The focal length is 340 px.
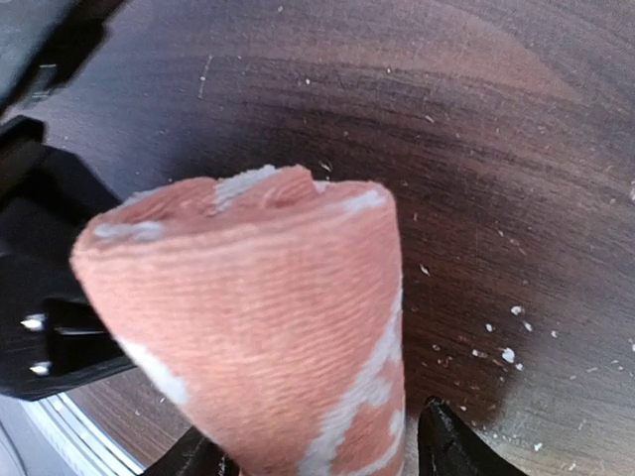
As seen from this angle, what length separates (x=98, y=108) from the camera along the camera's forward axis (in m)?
0.144

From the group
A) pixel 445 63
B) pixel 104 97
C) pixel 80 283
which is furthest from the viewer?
pixel 104 97

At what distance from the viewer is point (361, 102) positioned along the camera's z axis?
0.329 ft

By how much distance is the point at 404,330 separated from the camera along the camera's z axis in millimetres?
104

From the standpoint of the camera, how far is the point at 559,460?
0.087 m

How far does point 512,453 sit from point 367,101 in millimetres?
136

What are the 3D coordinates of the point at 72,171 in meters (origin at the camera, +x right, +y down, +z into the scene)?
(-0.076, -0.020, 0.082)

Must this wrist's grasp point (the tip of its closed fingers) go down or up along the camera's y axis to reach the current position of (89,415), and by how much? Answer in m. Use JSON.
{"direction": "down", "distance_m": 0.082}

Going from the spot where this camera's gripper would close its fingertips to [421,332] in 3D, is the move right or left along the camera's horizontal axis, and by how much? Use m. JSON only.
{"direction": "right", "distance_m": 0.030}

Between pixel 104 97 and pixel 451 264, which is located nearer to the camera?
pixel 451 264

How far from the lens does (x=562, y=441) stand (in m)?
0.087

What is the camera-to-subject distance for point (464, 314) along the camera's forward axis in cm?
9.7

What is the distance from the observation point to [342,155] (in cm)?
10.4

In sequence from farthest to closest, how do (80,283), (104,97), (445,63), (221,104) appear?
(104,97) → (221,104) → (445,63) → (80,283)

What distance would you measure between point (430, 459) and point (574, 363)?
5.8 cm

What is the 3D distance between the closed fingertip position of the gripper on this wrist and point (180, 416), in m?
0.101

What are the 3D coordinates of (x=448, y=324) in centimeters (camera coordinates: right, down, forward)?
(4.0, 2.8, 9.9)

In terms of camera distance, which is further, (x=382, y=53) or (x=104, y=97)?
(x=104, y=97)

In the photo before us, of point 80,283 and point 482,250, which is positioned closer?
point 80,283

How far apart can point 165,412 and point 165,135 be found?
14.1 centimetres

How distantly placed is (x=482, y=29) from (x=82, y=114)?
0.653ft

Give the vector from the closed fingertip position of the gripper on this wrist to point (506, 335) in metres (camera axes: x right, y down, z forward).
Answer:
(0.057, -0.023, 0.000)

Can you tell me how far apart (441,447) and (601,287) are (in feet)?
0.229

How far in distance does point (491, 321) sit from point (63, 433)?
1.183ft

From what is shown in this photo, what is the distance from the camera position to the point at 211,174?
0.398 ft

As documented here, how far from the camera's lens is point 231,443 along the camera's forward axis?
0.198 ft

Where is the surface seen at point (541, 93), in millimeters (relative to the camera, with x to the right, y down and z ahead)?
(66, -43, 81)
